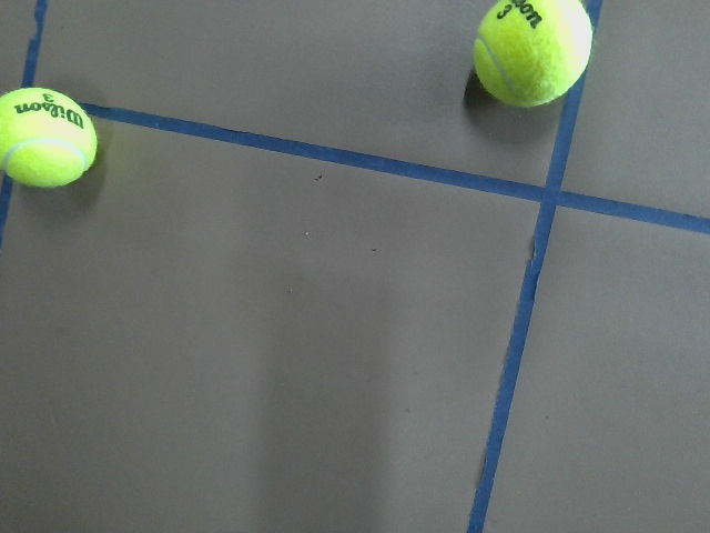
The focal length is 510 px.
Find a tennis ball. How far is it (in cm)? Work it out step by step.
Pixel: (48, 133)
Opposite edges: (48, 89), (48, 187)
Size in pixels = 187 - 89 = 98 px
Physical size ≈ 6.6 cm
Distance = focal length · physical size / size in pixels = 510 · 6.6 / 98 = 34.3 cm
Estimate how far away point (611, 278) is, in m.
0.343
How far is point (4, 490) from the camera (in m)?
0.407
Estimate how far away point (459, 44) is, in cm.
35.4
